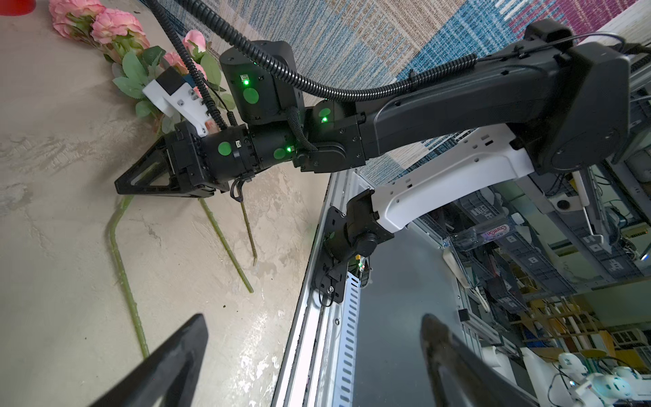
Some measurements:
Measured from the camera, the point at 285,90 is 20 centimeters away.
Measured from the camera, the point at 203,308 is 29 centimeters away.
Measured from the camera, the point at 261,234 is 40 centimeters away.
